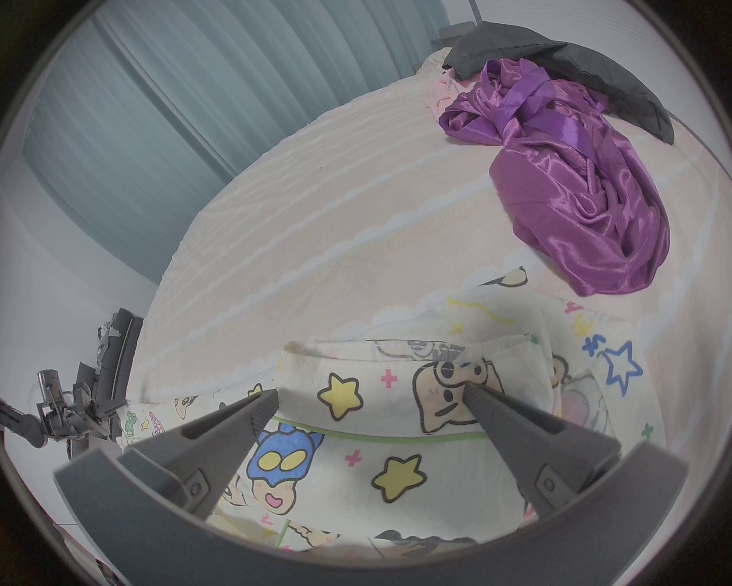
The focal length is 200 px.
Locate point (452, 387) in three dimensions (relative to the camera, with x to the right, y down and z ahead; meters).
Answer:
(0.041, 0.044, 0.083)

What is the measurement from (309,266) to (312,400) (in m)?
0.11

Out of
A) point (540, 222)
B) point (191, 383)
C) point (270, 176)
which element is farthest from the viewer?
point (270, 176)

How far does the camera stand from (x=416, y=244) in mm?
134

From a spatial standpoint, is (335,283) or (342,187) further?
(342,187)

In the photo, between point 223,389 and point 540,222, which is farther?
point 223,389

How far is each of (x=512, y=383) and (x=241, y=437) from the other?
118 millimetres

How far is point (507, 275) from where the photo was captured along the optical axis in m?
0.10

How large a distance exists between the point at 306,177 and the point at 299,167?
0.305 feet

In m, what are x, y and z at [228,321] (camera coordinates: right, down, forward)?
(-0.153, 0.031, 0.193)

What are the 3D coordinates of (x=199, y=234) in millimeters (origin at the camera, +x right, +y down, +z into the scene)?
(-579, -207, 548)

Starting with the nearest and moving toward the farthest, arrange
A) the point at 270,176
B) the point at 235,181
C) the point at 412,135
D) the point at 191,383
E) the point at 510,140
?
the point at 510,140 → the point at 191,383 → the point at 412,135 → the point at 270,176 → the point at 235,181

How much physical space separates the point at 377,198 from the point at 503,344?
0.16 metres

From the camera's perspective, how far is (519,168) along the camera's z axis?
0.09 meters

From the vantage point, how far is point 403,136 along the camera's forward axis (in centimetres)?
23.6

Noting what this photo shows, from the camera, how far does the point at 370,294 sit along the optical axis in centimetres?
13.0

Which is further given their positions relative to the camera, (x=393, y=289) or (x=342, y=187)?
(x=342, y=187)

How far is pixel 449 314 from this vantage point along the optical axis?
4.05 inches

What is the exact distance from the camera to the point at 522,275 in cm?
9.4

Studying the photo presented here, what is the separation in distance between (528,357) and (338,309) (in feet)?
0.38

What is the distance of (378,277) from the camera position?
134mm

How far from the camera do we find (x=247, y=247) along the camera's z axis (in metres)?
0.26

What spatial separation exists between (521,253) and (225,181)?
162.9 cm
